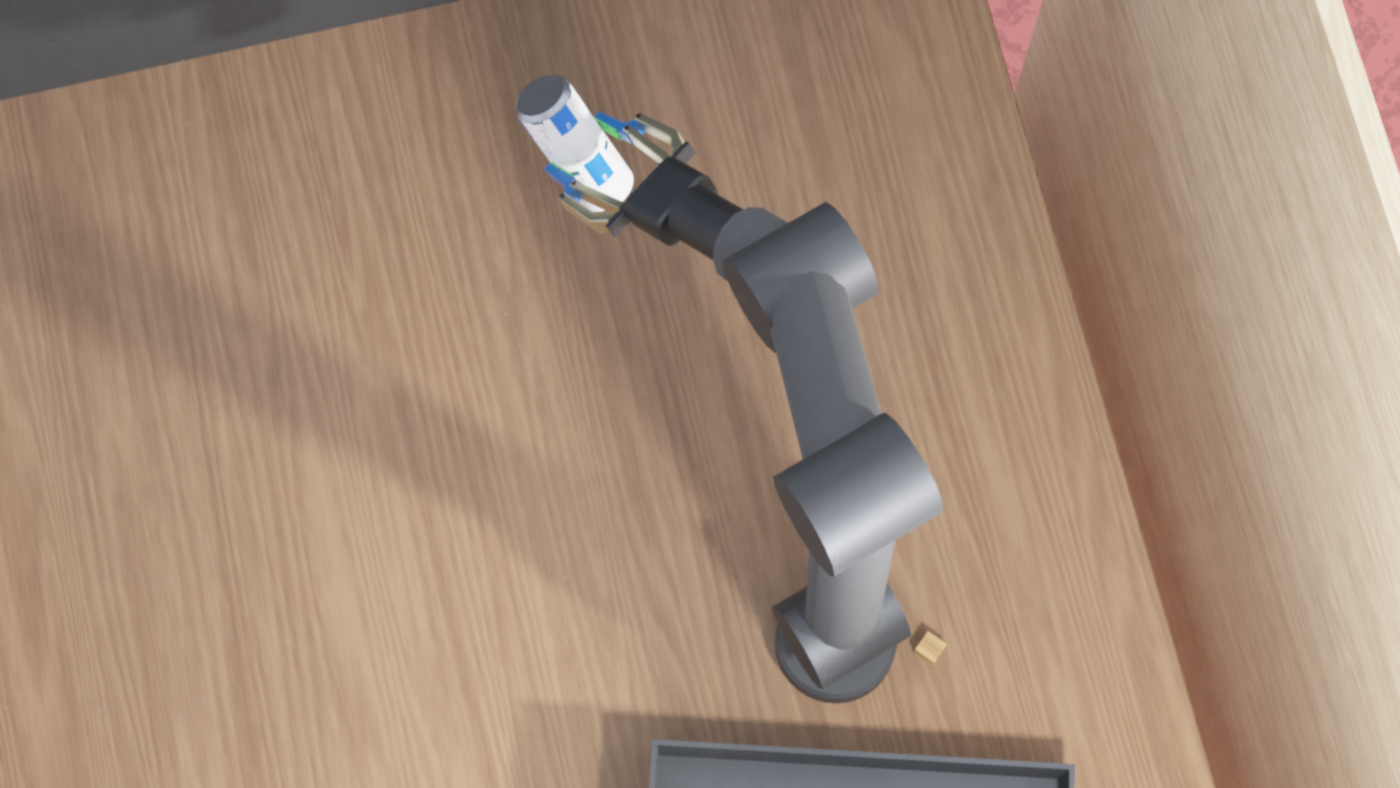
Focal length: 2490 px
Q1. what's the real distance the cube located at x=930, y=648 to the can located at x=572, y=137
(in centimetres)
A1. 59

Q2. What is the distance between the camera and the can located at x=572, y=137 (centimetres)?
A2. 214

Q3. Depth estimate for the cube located at x=930, y=648, please. (in centimetres)
A3. 232

Q4. what depth is pixel x=741, y=755 at
(in centimetres)
A4. 228

Q5. Identify whichever of pixel x=636, y=171 and pixel x=906, y=463 lies farther from the camera.
A5. pixel x=636, y=171

